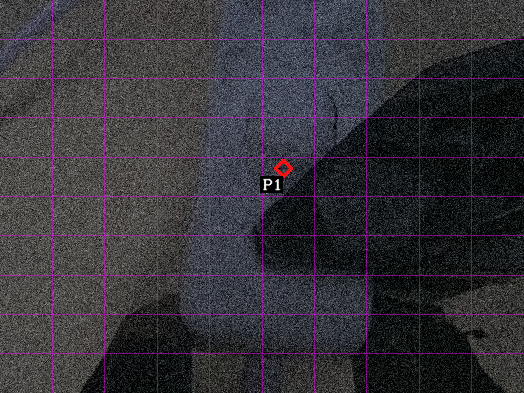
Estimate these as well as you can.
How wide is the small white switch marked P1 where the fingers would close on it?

1.5 cm

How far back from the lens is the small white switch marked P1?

8.6 cm

